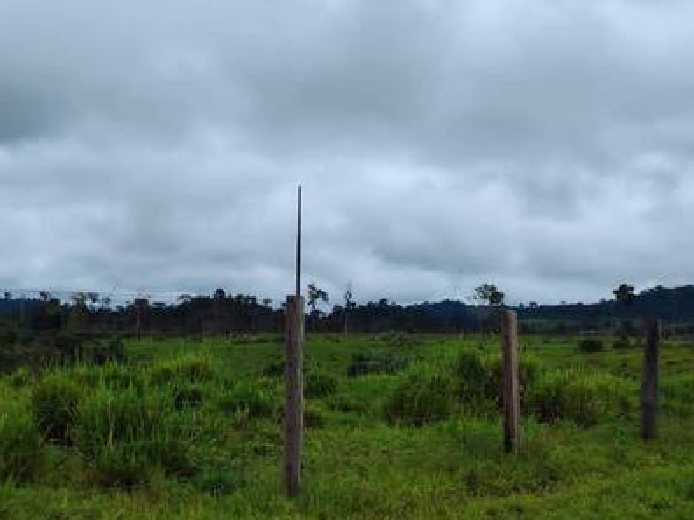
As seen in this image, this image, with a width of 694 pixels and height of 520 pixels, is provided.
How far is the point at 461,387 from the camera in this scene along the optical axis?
1528 centimetres

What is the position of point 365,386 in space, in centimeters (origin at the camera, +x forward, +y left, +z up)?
(1745, -34, -245)

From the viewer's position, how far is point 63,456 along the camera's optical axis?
364 inches

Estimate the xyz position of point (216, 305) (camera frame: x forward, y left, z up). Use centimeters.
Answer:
(2420, 360, -127)

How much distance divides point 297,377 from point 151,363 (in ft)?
16.6

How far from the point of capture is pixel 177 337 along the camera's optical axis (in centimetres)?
1430

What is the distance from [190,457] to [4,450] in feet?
6.37

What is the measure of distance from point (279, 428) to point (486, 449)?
2881 mm

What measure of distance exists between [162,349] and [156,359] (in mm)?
606

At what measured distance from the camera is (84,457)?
911cm

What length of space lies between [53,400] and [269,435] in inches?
121

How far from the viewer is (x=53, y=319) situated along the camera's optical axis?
11514 millimetres

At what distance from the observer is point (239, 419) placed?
1242cm

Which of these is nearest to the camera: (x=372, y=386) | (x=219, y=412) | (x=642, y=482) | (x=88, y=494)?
(x=88, y=494)

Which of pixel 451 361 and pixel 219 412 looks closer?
pixel 219 412

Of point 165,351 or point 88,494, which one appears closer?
point 88,494

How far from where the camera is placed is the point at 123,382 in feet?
36.8

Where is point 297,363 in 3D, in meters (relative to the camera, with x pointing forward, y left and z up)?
(8.93, 0.51, -1.04)

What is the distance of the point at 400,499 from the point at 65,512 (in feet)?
10.5

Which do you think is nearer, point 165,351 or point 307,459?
point 307,459

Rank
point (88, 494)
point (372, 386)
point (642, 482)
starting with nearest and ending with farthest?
point (88, 494), point (642, 482), point (372, 386)

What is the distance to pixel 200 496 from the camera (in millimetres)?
8398

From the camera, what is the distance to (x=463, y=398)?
49.5 feet
